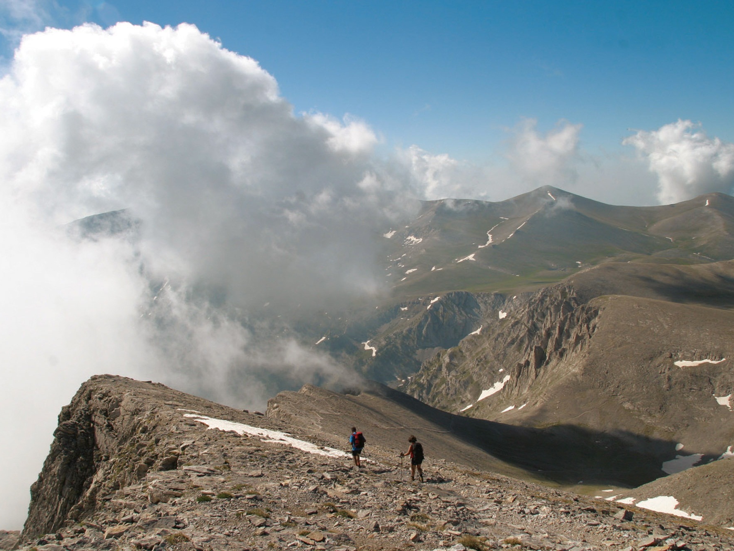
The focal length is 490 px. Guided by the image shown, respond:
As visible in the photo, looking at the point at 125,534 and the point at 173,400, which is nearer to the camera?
the point at 125,534

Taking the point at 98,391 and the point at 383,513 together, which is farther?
the point at 98,391

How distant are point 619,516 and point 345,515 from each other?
1118 cm

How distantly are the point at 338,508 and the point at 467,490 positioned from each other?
341 inches

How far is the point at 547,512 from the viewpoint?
64.6ft

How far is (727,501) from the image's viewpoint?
187ft

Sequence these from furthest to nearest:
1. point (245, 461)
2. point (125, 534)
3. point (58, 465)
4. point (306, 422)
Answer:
point (306, 422)
point (58, 465)
point (245, 461)
point (125, 534)

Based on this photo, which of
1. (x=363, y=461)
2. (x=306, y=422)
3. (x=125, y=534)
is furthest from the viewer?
(x=306, y=422)

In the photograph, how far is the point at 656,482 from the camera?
224ft

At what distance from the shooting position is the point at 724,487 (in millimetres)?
59298

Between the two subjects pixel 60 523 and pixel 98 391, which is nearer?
pixel 60 523

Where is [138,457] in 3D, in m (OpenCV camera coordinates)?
(-12.33, 9.89, 25.98)

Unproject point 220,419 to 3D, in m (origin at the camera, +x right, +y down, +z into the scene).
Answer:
(-10.25, 10.11, 33.69)

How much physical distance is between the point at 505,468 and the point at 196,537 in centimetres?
7337

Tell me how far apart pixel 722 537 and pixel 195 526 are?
63.9 ft

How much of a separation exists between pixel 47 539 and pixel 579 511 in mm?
19455

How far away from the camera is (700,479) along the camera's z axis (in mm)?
62097

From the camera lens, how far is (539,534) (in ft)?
56.3

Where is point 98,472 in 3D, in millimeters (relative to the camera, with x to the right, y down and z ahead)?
(-16641, 12249, 29792)

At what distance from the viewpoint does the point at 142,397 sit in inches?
1403

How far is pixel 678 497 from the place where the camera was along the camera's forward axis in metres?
60.6

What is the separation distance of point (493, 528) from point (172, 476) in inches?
495

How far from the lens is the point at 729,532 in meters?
24.9
